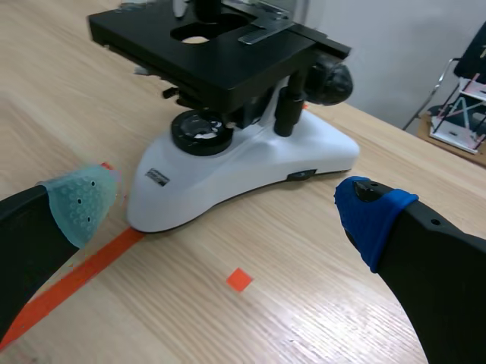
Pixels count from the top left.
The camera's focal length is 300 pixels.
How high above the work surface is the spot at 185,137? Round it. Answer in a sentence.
It's 0.09 m up.

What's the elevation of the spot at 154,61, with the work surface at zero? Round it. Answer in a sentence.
Its height is 0.18 m.

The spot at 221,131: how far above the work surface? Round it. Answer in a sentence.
Its height is 0.09 m.

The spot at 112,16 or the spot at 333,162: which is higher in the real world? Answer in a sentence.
The spot at 112,16 is higher.

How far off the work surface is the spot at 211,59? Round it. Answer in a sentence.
It's 0.18 m up.

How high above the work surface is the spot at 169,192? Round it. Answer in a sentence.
Its height is 0.05 m.

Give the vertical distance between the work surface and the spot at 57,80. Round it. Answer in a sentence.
It's 0.00 m up.

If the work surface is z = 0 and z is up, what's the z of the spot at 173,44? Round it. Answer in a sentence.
It's 0.18 m up.

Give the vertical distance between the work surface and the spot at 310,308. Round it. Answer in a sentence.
Its height is 0.00 m.

